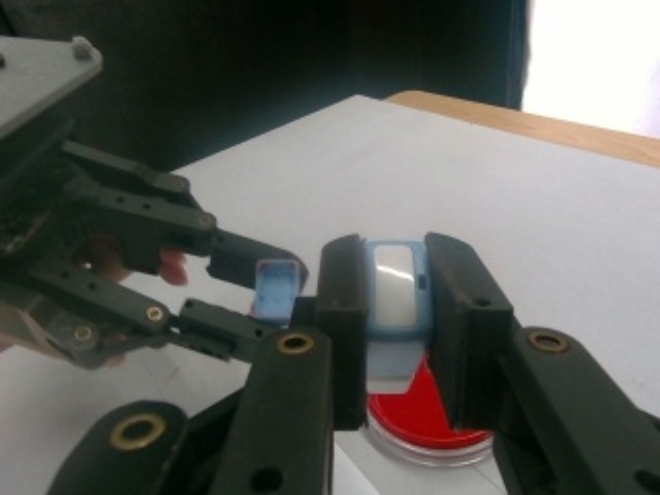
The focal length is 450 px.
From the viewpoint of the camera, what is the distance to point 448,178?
1.293ft

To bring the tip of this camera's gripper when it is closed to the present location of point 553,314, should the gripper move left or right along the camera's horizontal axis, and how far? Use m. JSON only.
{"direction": "right", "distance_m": 0.113}

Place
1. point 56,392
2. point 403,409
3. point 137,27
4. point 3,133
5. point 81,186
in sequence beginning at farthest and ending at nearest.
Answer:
point 137,27
point 56,392
point 403,409
point 81,186
point 3,133

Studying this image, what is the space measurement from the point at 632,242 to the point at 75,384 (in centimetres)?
36.3

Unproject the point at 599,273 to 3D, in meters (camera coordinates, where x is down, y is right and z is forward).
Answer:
(0.016, 0.167, 0.268)

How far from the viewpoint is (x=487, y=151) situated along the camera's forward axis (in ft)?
1.383

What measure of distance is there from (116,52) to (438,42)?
0.898 m

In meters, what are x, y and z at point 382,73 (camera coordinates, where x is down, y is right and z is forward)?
(-0.550, 0.168, 1.403)

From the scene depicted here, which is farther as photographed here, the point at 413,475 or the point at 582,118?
the point at 582,118

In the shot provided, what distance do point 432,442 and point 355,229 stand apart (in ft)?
0.635

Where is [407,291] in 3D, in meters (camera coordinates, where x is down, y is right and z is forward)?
(0.008, 0.013, 0.077)

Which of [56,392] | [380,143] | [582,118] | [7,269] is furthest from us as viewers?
[582,118]

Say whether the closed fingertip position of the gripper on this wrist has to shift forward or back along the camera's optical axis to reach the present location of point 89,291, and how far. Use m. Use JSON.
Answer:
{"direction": "forward", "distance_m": 0.044}

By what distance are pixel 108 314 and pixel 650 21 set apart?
1679mm

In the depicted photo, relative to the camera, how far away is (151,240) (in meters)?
0.191

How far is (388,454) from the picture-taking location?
20.3cm

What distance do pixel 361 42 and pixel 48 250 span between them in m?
1.335

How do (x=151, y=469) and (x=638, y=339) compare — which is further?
(x=638, y=339)

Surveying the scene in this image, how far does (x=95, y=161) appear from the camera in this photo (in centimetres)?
18.4

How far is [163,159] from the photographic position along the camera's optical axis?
116.0 centimetres

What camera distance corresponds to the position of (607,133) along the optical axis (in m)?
0.454

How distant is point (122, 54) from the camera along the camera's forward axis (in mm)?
1025

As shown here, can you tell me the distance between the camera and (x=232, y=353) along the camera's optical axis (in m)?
0.165

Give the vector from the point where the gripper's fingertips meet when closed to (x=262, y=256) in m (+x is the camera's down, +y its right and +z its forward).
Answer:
(-0.002, -0.043, 0.080)

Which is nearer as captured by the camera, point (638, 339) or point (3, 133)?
point (3, 133)

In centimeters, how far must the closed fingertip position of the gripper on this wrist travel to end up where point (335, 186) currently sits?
31.3

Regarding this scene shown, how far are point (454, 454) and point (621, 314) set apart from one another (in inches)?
5.18
